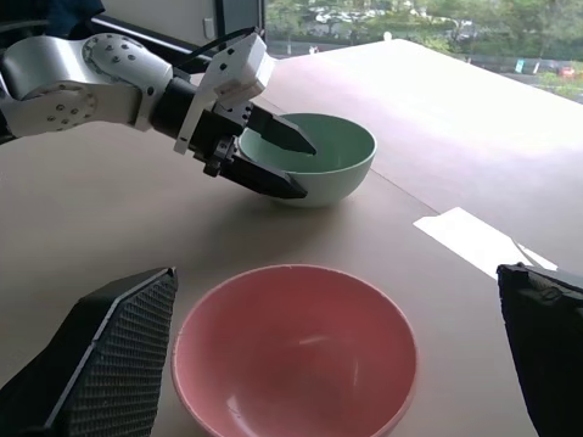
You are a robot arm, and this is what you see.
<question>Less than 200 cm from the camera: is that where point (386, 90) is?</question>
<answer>yes</answer>
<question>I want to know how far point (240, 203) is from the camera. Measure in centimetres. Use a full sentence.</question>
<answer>The distance between the lens and point (240, 203) is 44.8 cm.</answer>
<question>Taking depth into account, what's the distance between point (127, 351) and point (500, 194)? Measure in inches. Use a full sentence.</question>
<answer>Between point (127, 351) and point (500, 194), the distance is 18.4 in.</answer>
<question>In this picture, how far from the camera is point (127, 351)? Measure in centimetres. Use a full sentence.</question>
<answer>Looking through the camera, point (127, 351) is about 7.5 cm away.</answer>
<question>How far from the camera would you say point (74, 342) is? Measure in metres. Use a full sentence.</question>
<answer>The z-distance from the camera to point (74, 342) is 0.067 m.</answer>
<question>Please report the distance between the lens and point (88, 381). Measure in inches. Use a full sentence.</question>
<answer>Point (88, 381) sits 2.5 in from the camera.</answer>
